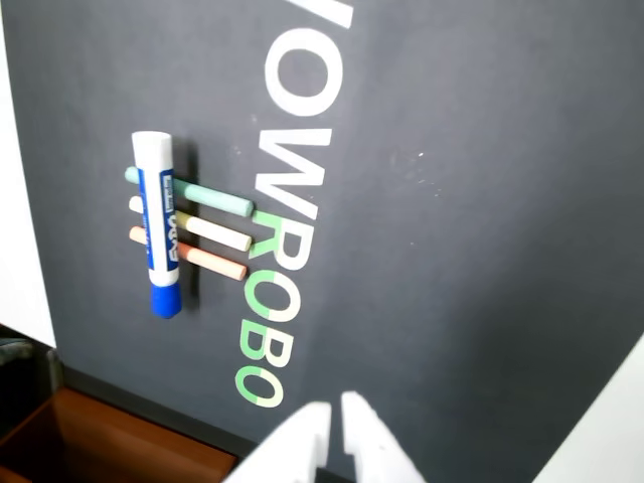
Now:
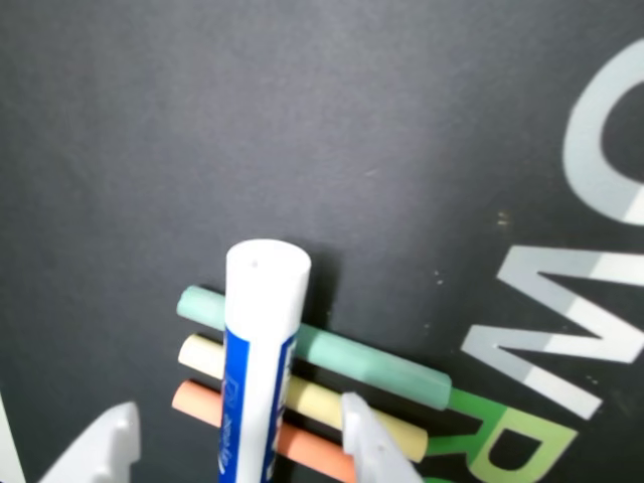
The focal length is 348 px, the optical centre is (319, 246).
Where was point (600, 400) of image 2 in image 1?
[317, 207]
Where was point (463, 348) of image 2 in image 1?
[256, 187]
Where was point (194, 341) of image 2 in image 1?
[136, 197]
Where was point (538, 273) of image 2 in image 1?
[274, 143]
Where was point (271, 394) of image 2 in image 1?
[160, 203]
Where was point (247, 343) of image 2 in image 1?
[142, 171]
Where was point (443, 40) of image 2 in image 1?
[213, 42]
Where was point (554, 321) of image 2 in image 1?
[287, 167]
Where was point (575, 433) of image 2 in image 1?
[312, 228]
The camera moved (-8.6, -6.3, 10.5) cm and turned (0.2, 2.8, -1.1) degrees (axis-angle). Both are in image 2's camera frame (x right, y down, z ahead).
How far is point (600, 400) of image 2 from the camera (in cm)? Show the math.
Match in image 1: (317, 207)
Lens distortion: small
With the camera's turn undone = (317, 207) rotated by (-0.2, -2.8, 1.1) degrees = (301, 208)
Parallax in x = 301 - 600 = -299 px
Pixels from centre = 301 - 319 = -18 px
Depth = (focal length * move right - pixels from centre * move ahead) / parallax = (348 * (-8.6) - (-18) * 10.5) / (-299) = (-2992.8 - (-189)) / (-299) = -2803.8 / (-299) = 9.4 cm
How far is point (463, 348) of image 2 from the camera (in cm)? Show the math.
Match in image 1: (256, 187)
Lens distortion: small
With the camera's turn undone = (256, 187) rotated by (-0.2, -2.8, 1.1) degrees = (239, 186)
Parallax in x = 239 - 463 = -224 px
Pixels from centre = 239 - 319 = -80 px
Depth = (focal length * move right - pixels from centre * move ahead) / parallax = (348 * (-8.6) - (-80) * 10.5) / (-224) = (-2992.8 - (-840)) / (-224) = -2152.8 / (-224) = 9.6 cm
